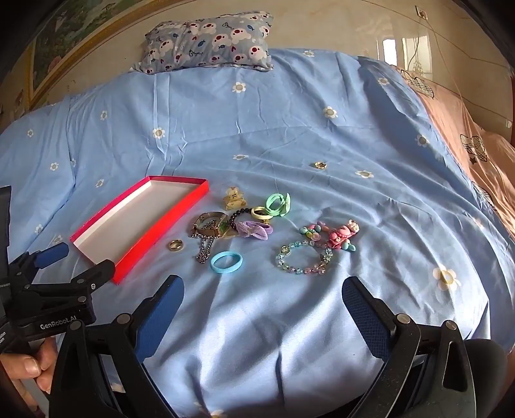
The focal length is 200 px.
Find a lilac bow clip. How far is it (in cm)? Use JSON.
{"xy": [247, 228], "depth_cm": 27.1}
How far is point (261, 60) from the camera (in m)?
0.53
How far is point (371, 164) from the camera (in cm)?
46.8
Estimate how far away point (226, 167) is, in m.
0.49
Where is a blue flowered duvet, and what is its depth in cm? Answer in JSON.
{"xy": [260, 340], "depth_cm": 15.6}
